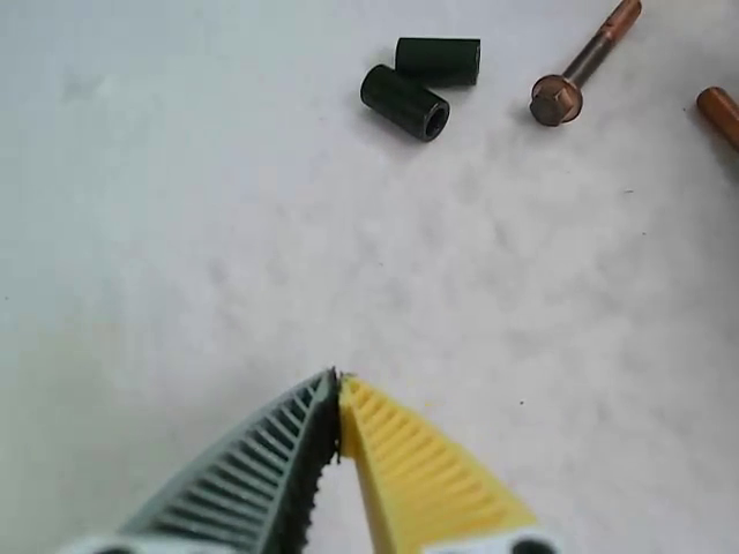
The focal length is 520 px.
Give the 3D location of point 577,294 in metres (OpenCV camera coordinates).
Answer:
(0.067, 0.005, 0.170)

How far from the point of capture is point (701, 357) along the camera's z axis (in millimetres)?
156

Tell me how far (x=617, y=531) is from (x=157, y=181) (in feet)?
0.66

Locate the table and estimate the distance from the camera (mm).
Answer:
[172, 230], 204 mm

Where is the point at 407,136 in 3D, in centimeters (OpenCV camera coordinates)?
(1.4, -5.6, 20.4)

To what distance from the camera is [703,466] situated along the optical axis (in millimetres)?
145

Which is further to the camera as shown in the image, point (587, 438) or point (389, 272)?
point (389, 272)

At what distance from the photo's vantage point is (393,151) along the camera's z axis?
20.2 centimetres

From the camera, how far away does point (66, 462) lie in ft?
0.56

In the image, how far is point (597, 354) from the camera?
0.530 feet

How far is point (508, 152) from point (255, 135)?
0.333ft

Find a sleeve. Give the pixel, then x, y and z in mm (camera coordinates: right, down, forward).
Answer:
[404,103], at (13, -67, 200)

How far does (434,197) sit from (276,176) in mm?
64

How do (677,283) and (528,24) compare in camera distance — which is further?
(528,24)

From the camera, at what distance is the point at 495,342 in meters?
0.17

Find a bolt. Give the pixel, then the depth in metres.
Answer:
(584, 64), 0.196 metres

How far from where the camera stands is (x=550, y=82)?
0.627 feet

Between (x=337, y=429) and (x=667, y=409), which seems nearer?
(x=337, y=429)

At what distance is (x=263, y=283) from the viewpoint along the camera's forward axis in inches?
7.43

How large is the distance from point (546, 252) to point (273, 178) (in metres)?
0.11
